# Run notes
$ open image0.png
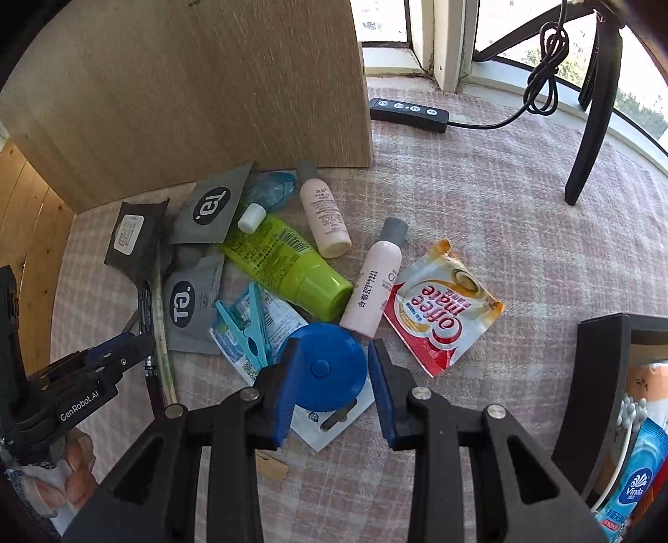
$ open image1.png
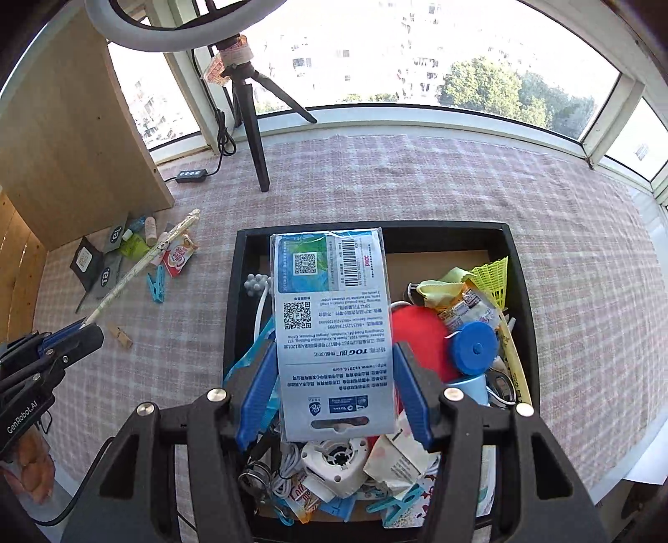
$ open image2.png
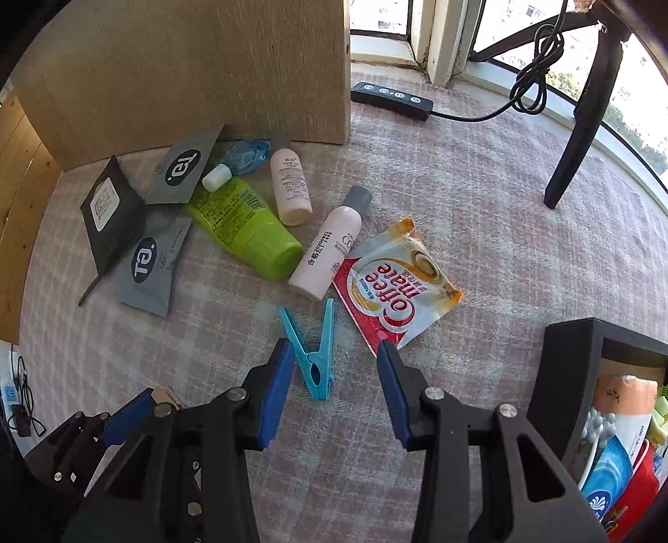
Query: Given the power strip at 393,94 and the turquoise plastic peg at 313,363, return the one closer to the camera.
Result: the turquoise plastic peg
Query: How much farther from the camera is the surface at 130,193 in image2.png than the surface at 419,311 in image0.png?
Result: 2.8 cm
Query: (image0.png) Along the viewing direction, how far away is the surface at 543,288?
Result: about 12.7 cm
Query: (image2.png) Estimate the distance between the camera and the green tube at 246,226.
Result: about 13.4 cm
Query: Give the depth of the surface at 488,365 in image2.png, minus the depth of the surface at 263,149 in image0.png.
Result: -4.1 cm
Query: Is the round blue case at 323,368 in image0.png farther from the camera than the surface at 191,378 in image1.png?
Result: nope
